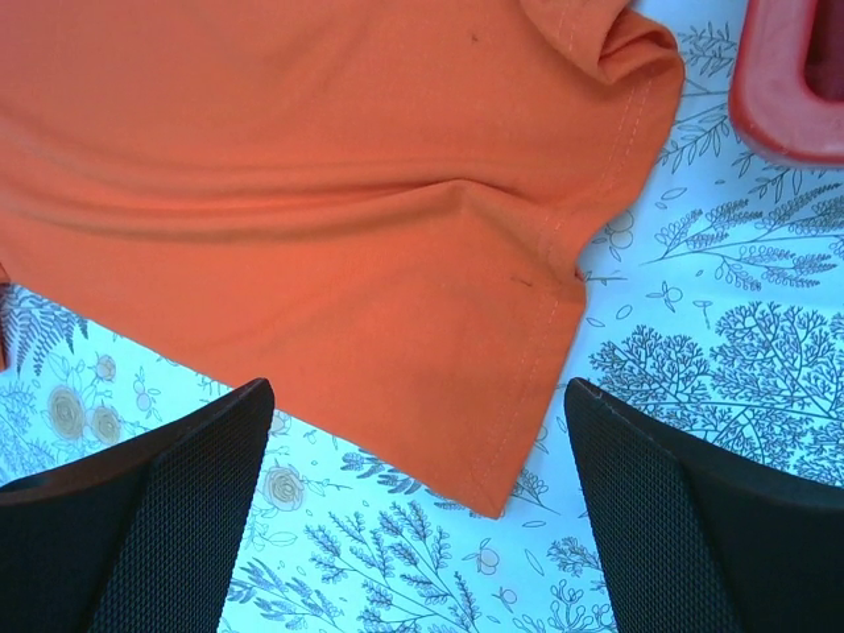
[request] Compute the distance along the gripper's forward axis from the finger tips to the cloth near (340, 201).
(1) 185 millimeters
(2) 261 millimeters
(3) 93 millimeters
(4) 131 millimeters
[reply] 4
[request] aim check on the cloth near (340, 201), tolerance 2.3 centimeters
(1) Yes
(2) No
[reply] 2
